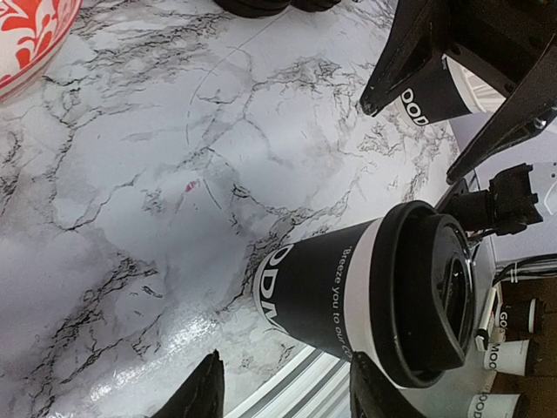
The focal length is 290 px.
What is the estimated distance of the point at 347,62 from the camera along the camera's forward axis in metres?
0.310

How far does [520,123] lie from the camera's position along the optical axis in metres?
0.086

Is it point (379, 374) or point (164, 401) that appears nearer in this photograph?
point (379, 374)

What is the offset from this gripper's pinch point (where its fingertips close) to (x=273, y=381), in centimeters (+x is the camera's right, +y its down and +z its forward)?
(-0.9, 7.0, 10.1)

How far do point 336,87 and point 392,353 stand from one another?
267 mm

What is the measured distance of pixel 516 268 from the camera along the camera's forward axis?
0.528 metres

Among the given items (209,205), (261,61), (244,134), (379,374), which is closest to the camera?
(379,374)

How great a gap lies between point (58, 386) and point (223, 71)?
0.788 ft

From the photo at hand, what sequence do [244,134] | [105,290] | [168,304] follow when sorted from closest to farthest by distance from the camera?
1. [105,290]
2. [168,304]
3. [244,134]

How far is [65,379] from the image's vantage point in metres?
0.114

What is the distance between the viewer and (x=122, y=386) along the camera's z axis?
0.436 ft

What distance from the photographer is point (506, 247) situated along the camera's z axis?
1.807 feet

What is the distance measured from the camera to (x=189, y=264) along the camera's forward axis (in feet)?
0.564

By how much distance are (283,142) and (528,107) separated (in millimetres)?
178

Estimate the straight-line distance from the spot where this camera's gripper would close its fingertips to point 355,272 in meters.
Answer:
0.045

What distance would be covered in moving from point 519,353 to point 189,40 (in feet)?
2.437

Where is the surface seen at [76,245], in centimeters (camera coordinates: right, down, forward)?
(-11.4, 1.6, 13.3)

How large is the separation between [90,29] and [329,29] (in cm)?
26.4

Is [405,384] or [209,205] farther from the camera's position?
[209,205]

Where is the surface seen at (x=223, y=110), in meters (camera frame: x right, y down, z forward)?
(-0.044, -0.076, 0.202)

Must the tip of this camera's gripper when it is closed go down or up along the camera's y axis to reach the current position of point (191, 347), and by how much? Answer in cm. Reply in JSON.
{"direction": "down", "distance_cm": 2.9}

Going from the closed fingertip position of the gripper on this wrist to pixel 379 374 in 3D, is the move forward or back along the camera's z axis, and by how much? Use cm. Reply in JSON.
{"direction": "back", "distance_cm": 1.9}

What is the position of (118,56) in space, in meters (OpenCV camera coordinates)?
(-0.112, -0.108, 0.158)

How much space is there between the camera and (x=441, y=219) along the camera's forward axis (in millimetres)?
109

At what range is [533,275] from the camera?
0.486 metres

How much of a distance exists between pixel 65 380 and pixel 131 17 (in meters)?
0.244
